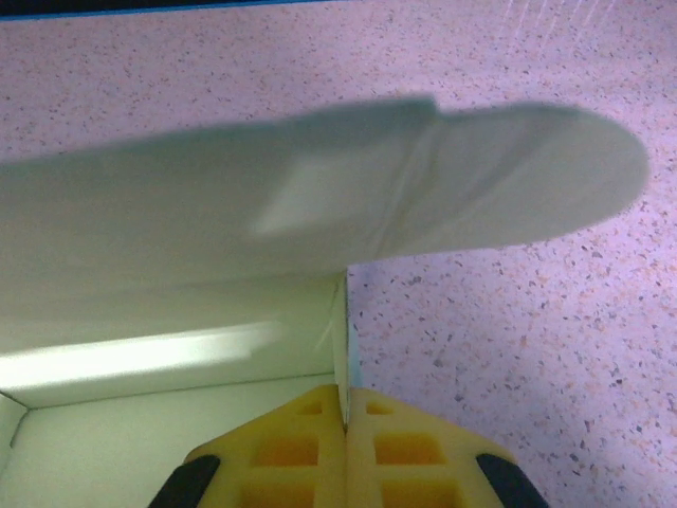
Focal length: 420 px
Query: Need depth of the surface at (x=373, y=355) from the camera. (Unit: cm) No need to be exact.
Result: 19
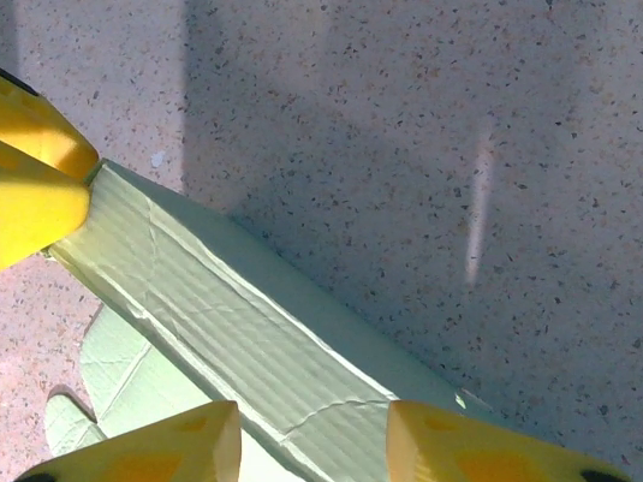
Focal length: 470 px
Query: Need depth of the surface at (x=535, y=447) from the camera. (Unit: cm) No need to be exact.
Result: 7
